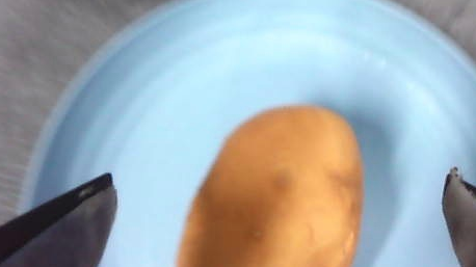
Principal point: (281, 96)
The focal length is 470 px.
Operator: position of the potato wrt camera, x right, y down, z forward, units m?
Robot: (-0.003, 0.042, 0.145)
